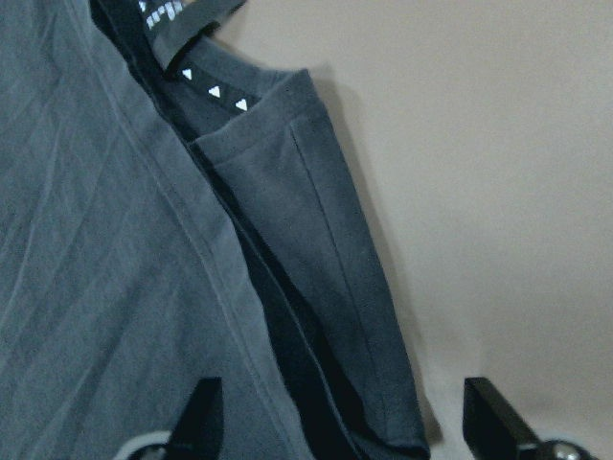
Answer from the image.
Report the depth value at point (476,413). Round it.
Approximately 13 centimeters.
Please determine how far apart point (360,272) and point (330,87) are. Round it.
Approximately 8 centimeters.
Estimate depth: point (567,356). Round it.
Approximately 14 centimeters.
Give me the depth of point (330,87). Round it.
Approximately 19 centimeters.
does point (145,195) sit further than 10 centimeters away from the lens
Yes.
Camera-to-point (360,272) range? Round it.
Approximately 17 centimeters.
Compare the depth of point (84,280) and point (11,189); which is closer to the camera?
Point (84,280).
